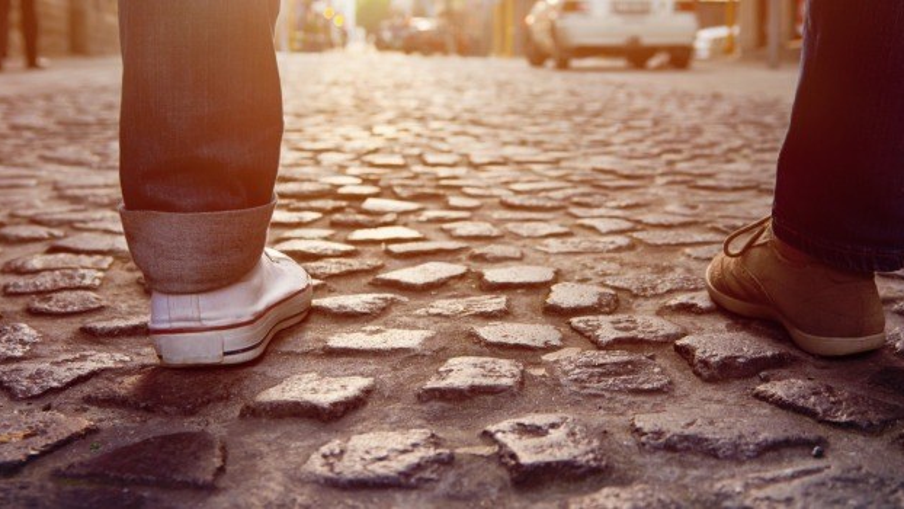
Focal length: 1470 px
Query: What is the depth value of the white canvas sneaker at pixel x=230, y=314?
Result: 1.441 m
